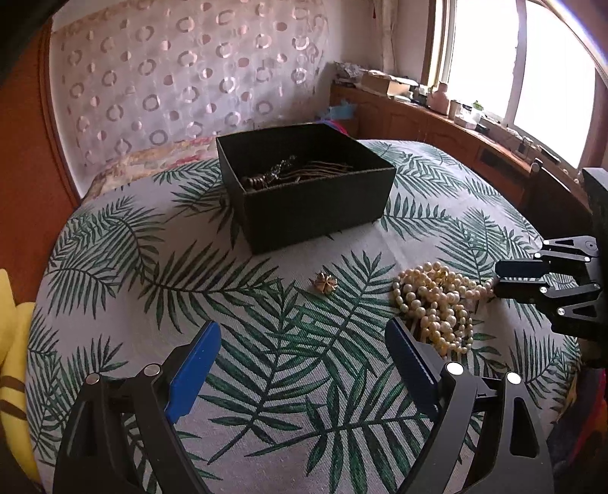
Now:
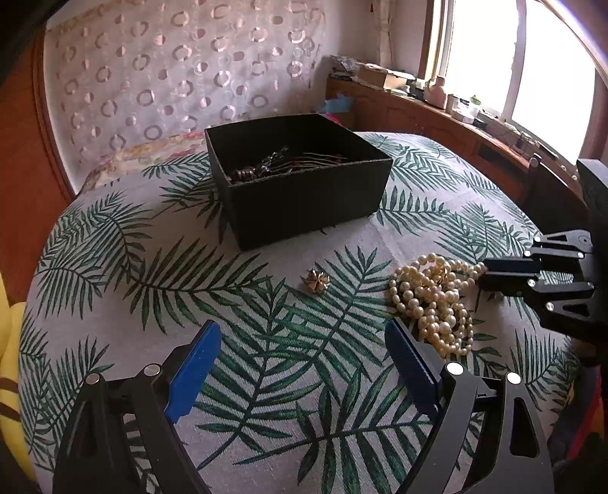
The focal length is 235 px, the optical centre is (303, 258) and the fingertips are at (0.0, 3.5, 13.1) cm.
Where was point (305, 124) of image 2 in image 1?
[312, 133]
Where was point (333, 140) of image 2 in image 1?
[339, 149]
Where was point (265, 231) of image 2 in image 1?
[276, 235]
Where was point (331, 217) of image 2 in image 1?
[337, 223]
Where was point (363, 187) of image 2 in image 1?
[368, 195]
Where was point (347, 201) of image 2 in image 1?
[353, 208]
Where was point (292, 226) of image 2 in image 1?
[301, 231]
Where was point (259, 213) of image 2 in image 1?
[271, 219]
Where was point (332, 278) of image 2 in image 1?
[339, 280]
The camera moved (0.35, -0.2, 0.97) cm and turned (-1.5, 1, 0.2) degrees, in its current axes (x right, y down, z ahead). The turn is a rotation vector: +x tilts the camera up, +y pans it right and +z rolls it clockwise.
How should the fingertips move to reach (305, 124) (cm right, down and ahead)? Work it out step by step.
Same point in image 1: (312, 133)
Lens distortion: too large to triangulate
Estimated depth: about 22.6 cm
Right of the camera: about 0.2 cm
Down from the camera: about -14.7 cm
Offset = (right, down, depth) - fingertips = (0.2, -14.7, 22.6) - (0.0, 3.5, 13.1) = (0.2, -18.2, 9.5) cm
Would the fingertips close on that exact spot? no
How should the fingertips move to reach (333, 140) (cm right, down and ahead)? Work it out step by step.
Same point in image 1: (339, 149)
Lens distortion: too large to triangulate
Estimated depth: about 21.7 cm
Right of the camera: about 3.0 cm
Down from the camera: about -12.1 cm
Offset = (right, down, depth) - fingertips = (3.0, -12.1, 21.7) - (0.0, 3.5, 13.1) = (3.0, -15.6, 8.6) cm
Would the fingertips close on that exact spot? no
